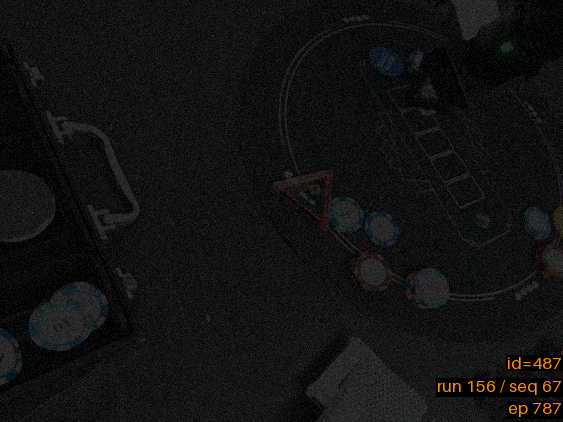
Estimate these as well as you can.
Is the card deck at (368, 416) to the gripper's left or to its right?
Right.

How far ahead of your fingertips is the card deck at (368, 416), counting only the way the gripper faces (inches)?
About 6.3 inches.

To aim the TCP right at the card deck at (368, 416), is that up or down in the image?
Down.

